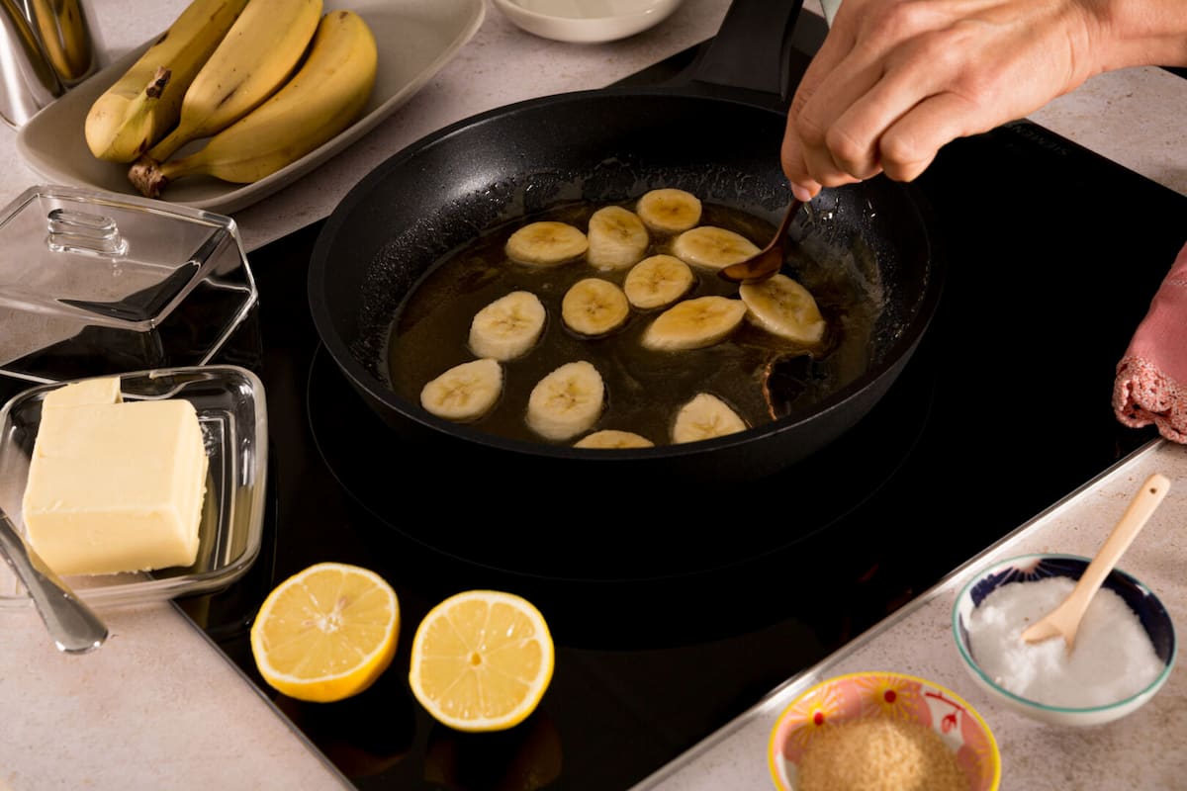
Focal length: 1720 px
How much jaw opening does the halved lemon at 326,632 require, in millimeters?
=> about 63 millimetres
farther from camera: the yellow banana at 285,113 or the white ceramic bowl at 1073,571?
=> the yellow banana
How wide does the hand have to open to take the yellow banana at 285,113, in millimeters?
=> about 36 millimetres
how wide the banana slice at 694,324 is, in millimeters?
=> about 26 millimetres
